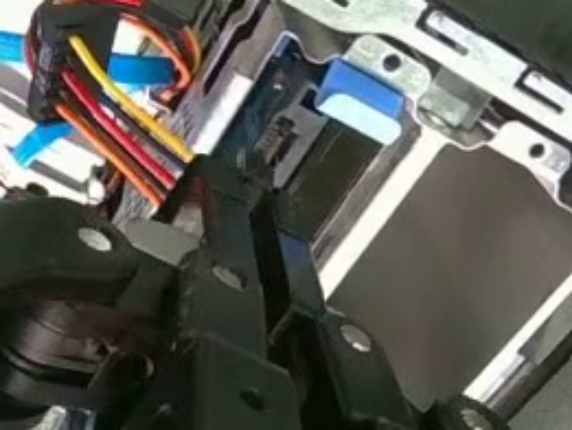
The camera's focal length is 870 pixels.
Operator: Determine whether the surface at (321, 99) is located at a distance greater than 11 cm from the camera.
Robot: yep
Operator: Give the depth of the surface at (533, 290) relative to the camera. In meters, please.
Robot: Roughly 0.203 m.
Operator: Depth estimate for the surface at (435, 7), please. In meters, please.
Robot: Somewhere near 0.156 m.
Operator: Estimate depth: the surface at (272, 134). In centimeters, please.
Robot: Somewhere near 18.3 cm.
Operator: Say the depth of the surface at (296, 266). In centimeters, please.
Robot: The camera is 14.0 cm from the surface at (296, 266).
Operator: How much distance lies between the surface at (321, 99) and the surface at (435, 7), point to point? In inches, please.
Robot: approx 1.1 in
